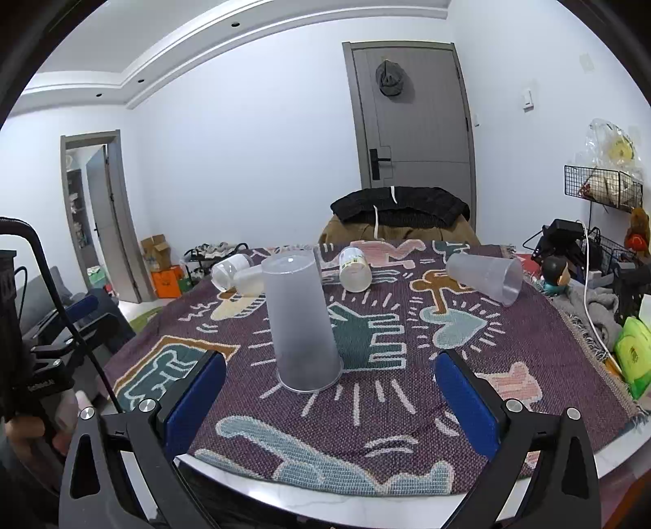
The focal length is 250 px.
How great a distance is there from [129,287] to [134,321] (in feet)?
2.154

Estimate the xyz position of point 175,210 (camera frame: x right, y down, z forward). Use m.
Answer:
(-1.543, -0.704, 2.120)

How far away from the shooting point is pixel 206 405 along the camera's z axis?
83 millimetres

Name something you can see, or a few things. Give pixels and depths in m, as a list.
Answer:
- white jar [355, 271]: 0.477 m
- patterned cloth [387, 411]: 0.235 m

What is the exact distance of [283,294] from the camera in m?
0.243

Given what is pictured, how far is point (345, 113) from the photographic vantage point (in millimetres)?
1559

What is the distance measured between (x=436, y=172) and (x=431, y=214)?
44.98 inches

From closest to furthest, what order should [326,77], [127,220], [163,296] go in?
1. [326,77]
2. [127,220]
3. [163,296]

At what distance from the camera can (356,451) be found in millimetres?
195

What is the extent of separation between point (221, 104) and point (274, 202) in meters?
1.061

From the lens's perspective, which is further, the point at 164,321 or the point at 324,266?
the point at 324,266

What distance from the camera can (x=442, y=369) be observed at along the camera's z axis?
0.101 metres

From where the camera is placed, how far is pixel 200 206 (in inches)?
81.33

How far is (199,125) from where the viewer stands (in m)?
1.724

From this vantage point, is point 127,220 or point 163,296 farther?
point 163,296

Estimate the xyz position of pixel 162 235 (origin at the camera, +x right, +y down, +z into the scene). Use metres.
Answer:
(-1.828, -0.489, 2.277)

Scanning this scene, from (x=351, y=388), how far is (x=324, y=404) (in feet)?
0.124

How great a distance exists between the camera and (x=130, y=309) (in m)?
2.310
